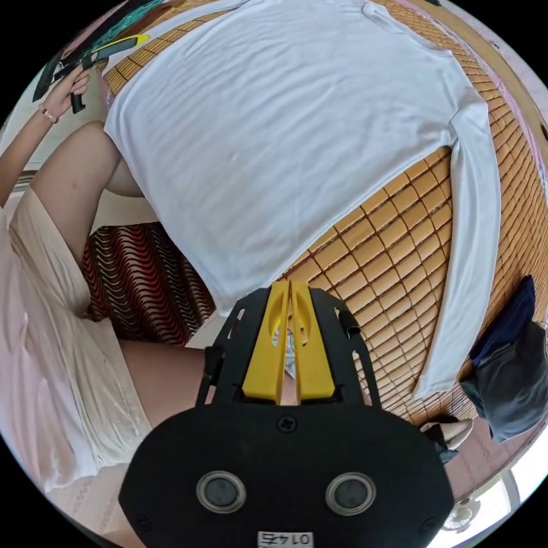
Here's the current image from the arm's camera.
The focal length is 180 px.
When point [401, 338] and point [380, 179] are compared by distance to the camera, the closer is point [380, 179].
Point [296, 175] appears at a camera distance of 18.9 cm.
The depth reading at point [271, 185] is 19.6 cm.
